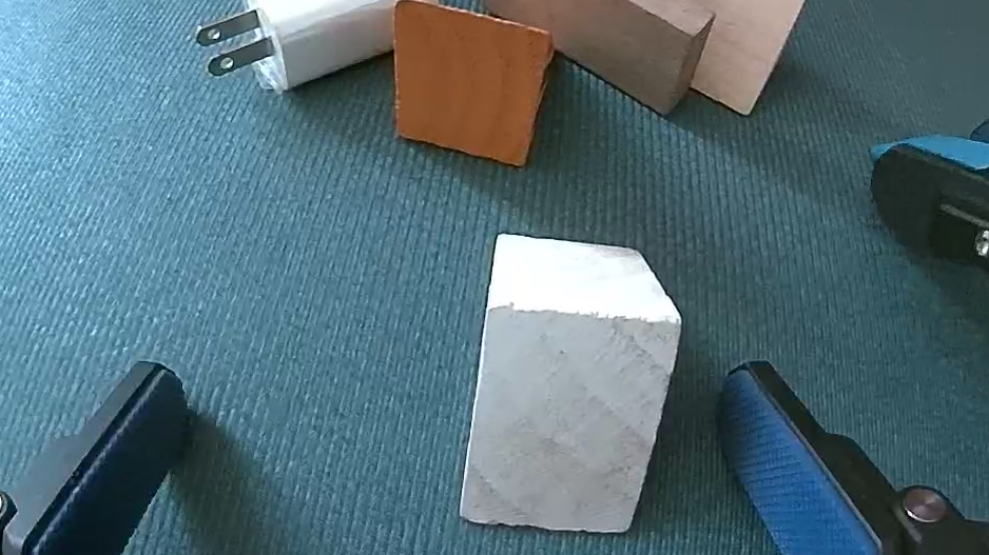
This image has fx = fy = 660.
Turn the photo upside down with a half-turn. Is the white charger then to the left or right of the grey-brown block at <595, 19>?
Right
For a narrow frame that holds only half the photo, left or right, which half should go in so the pale wedge is included?
Right
Shove the white charger away from the white block at <570, 388>: does it go right or left in this picture?
Left
Suppose the white charger and the white block at <570, 388> traded spots. Would the white charger then be farther from the camera than the white block at <570, 388>?
No
To get the pale wedge out of the picture by the longest sideways route, do I slide it left or right?
Left
Is the claim 'the pale wedge is nearer the camera than the white block at <570, 388>' false?
Yes
